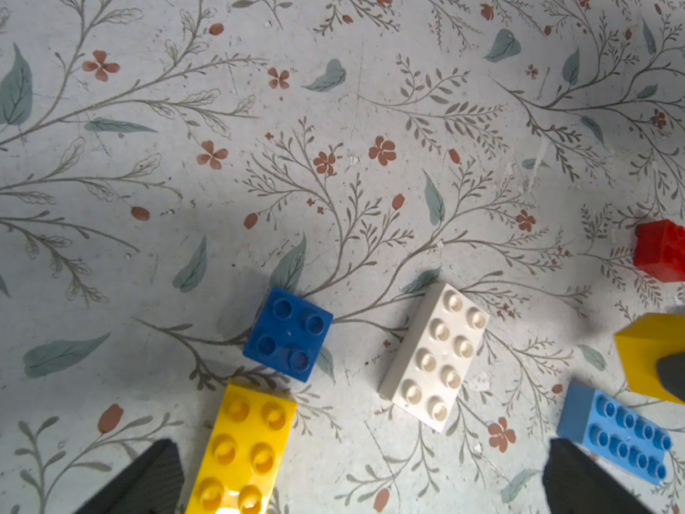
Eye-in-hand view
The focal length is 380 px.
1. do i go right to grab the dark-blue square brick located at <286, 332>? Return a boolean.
false
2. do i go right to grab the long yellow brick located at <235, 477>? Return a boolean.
false
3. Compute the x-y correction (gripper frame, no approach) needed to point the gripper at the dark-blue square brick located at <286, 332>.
You'd move 33 mm to the left and 24 mm down.
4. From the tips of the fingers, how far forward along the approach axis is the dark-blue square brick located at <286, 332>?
About 74 mm along the axis.
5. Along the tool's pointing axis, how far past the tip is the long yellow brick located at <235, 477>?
Still 38 mm.
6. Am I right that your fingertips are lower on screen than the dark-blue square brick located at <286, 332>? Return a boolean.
True.
